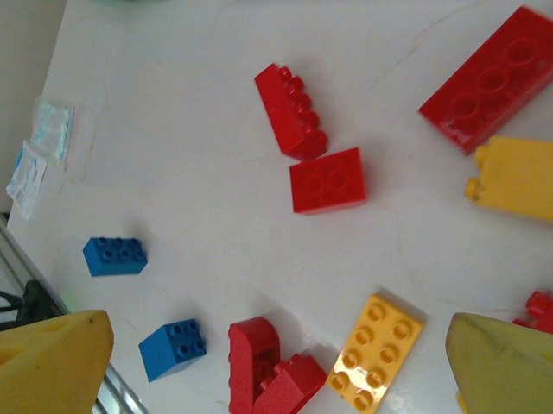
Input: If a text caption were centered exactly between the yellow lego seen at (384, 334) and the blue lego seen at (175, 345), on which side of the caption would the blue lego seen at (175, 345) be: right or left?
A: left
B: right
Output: A
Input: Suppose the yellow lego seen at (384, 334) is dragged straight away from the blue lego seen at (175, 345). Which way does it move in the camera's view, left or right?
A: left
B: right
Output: B
